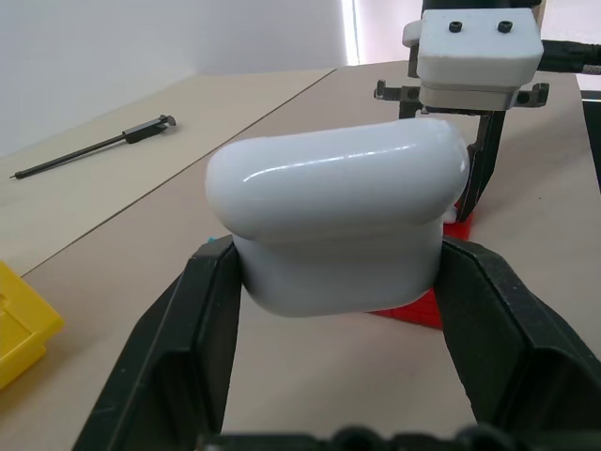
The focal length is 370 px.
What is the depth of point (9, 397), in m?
0.188
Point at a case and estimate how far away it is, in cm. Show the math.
Location: (339, 226)
Endpoints: (232, 234), (450, 208)
Apparent size = √((450 − 232)² + (234 − 208)²) = 220 px
Real size ≈ 4.3 cm
Depth = focal length × real size / apparent size = 370 × 4.3 / 220 = 7.2 cm
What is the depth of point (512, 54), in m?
0.141
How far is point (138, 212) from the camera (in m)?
0.341
